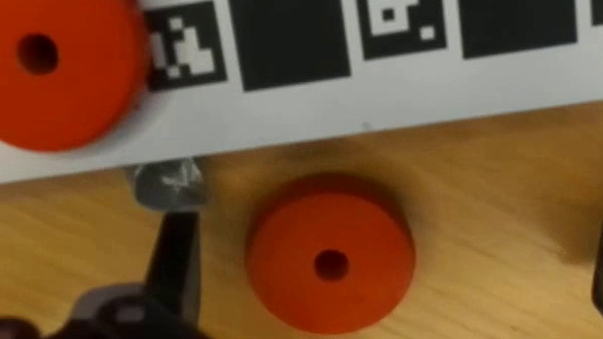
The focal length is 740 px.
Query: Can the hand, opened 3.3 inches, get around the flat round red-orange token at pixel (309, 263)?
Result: yes
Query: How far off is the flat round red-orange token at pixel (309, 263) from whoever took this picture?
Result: around 16.0 centimetres
